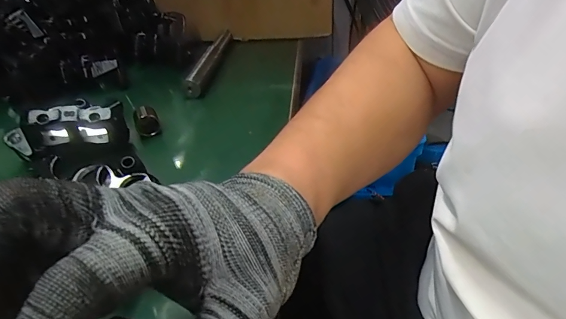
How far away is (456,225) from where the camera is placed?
236mm

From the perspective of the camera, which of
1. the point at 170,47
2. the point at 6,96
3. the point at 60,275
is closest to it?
the point at 60,275

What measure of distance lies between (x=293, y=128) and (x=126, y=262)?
0.516ft

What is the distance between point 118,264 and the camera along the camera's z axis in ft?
0.416

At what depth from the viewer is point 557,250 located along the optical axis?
16.7 centimetres

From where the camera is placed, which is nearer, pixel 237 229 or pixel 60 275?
pixel 60 275

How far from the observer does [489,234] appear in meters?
0.207

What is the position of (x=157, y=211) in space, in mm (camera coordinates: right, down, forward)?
(-48, 20, 145)

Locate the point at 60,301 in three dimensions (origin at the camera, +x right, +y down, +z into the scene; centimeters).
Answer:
(-6.7, 4.3, 11.5)

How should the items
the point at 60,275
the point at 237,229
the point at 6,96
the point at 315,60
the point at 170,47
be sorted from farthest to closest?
the point at 315,60 → the point at 170,47 → the point at 6,96 → the point at 237,229 → the point at 60,275

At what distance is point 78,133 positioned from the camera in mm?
350

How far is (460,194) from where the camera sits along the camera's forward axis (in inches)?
9.06

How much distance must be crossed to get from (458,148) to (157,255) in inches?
7.29

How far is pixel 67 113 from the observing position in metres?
0.333

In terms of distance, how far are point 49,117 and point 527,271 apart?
1.202 ft

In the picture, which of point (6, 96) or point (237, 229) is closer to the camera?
point (237, 229)

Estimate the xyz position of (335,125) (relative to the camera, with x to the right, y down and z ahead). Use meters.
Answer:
(0.036, -0.023, 0.255)

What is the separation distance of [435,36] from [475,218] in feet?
0.461

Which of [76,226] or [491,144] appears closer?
[76,226]

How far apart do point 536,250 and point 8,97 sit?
0.563m

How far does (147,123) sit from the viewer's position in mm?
394

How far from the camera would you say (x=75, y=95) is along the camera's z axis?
19.13 inches

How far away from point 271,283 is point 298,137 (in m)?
0.108
